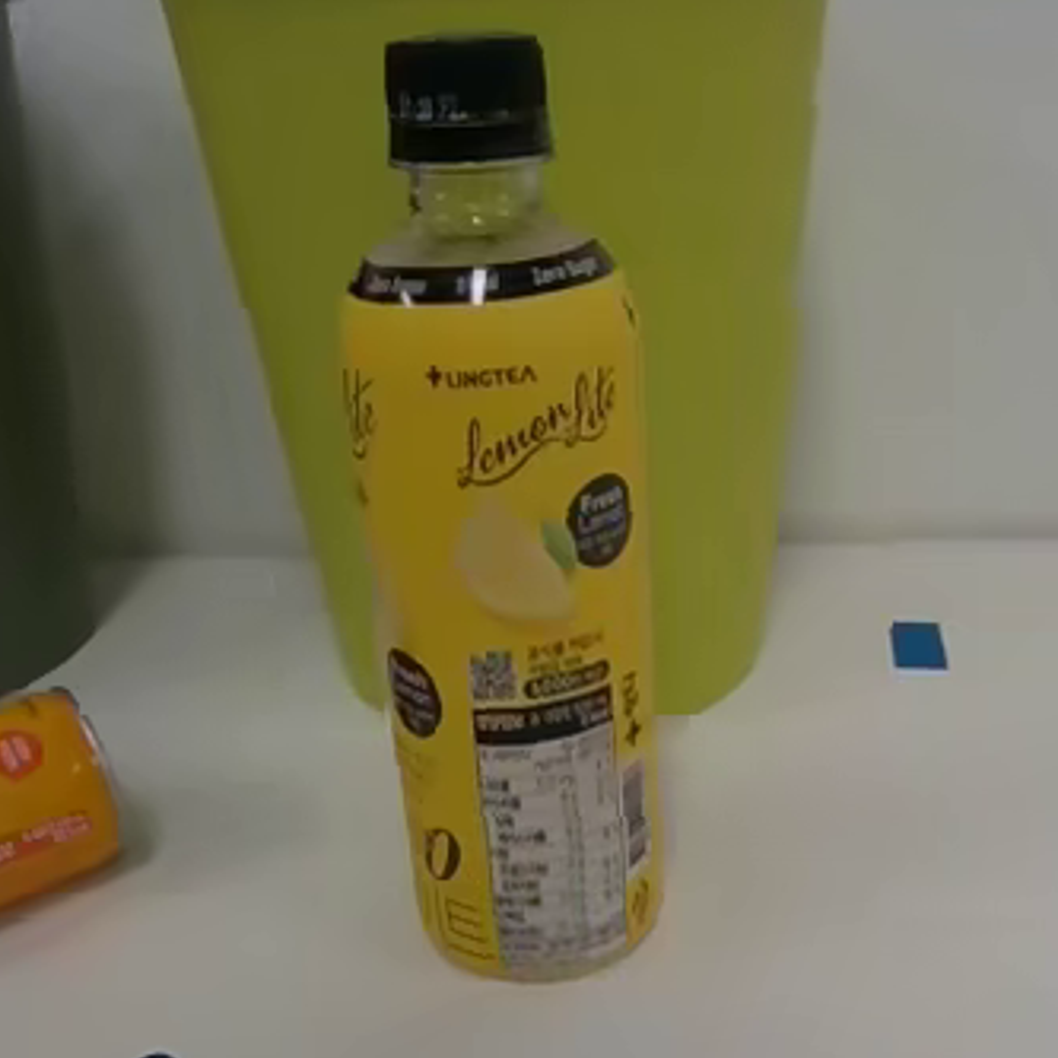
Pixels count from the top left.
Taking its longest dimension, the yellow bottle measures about 20.4cm.
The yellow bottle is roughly 5.8cm across.
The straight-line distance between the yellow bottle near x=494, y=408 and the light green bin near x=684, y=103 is 13.3cm.
